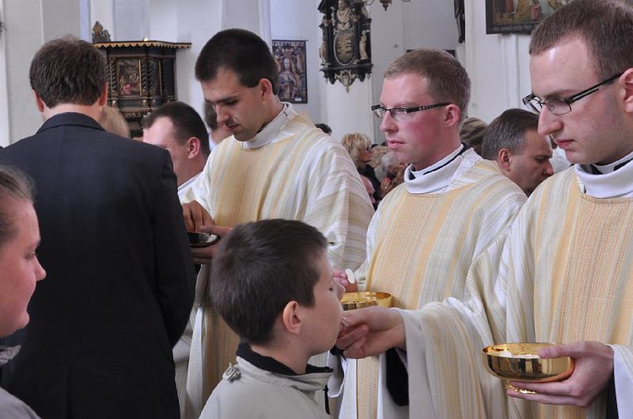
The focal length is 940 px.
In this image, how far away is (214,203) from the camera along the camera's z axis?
4.39 meters

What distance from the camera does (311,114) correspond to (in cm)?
2725

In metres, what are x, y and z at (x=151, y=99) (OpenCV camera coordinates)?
(-2.77, -1.84, 15.72)

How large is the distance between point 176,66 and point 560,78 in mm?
13494

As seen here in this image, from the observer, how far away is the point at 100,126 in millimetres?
3420

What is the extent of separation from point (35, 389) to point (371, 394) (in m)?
1.17

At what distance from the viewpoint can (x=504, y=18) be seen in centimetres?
1169

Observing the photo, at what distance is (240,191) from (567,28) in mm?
2124

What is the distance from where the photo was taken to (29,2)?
7035 mm

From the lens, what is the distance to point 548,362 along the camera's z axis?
2199mm

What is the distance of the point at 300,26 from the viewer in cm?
2720

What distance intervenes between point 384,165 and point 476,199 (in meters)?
7.05

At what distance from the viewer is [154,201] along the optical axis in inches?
130

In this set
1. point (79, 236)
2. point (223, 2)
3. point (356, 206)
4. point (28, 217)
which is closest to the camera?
point (28, 217)

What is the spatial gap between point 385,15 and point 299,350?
1982cm

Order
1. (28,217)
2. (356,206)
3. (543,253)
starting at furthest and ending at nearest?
(356,206) > (543,253) > (28,217)

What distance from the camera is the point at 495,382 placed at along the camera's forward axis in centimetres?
291

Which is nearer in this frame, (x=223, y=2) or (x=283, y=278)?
(x=283, y=278)

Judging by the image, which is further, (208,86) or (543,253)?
(208,86)

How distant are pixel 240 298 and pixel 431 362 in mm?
759

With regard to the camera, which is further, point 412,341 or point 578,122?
point 412,341

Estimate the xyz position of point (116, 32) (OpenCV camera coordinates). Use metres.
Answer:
(-3.59, -3.17, 16.75)

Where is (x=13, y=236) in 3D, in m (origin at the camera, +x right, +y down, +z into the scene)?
(-0.68, 0.06, 2.10)
